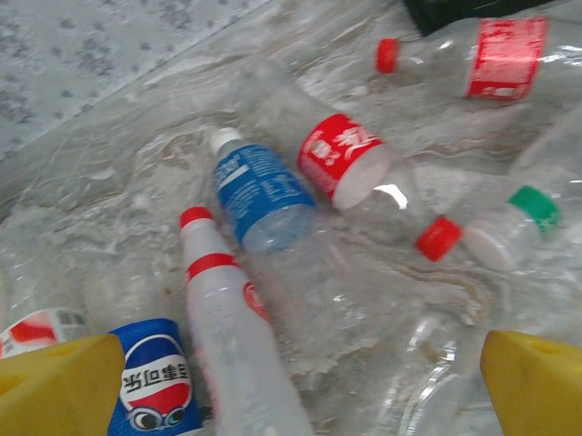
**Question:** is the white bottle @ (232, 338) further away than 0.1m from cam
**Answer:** yep

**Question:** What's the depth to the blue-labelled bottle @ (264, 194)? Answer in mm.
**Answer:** 262mm

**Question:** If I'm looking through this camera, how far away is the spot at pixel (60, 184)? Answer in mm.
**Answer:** 405mm

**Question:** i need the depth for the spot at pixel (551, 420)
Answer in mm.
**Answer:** 68mm

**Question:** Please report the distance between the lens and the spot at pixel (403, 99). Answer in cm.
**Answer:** 34.5cm

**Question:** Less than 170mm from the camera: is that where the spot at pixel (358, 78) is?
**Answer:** nope

